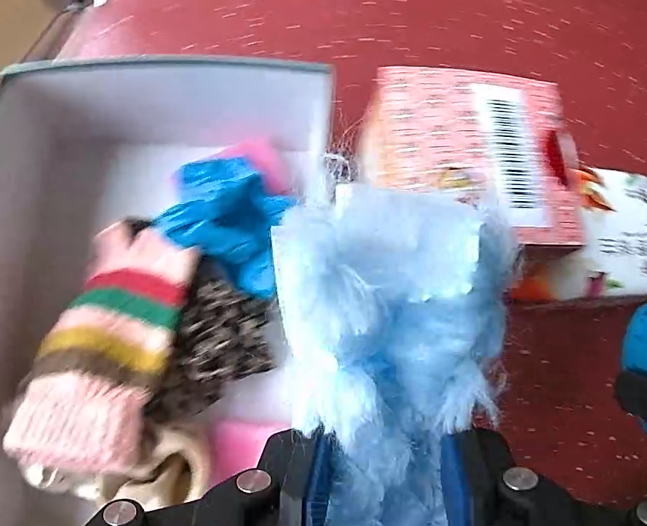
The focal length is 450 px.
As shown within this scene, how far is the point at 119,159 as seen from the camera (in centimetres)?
29.3

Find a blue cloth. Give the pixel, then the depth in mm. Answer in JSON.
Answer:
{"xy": [229, 216], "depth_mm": 231}

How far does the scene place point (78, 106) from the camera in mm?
239

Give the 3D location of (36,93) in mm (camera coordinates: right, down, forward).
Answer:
(-178, -103, 218)

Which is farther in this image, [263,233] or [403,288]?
[263,233]

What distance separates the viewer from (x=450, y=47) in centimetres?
34.8

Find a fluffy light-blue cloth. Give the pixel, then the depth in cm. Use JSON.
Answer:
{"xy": [387, 337], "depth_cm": 8.4}

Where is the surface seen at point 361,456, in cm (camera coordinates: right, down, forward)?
(0.7, 4.0, 8.7)

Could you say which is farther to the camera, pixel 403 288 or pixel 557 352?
pixel 557 352

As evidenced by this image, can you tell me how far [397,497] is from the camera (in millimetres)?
88

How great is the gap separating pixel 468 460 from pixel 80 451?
7.08 inches

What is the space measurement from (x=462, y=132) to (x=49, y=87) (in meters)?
0.23

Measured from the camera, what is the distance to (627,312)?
30.7cm

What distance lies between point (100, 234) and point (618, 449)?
1.339ft

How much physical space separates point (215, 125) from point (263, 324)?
0.13 meters

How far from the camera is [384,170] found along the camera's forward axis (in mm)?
168

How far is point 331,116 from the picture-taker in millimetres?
318

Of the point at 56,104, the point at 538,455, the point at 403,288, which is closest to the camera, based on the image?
the point at 403,288

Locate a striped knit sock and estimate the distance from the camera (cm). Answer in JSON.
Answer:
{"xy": [105, 352], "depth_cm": 21.5}

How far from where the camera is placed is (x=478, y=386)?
0.09m
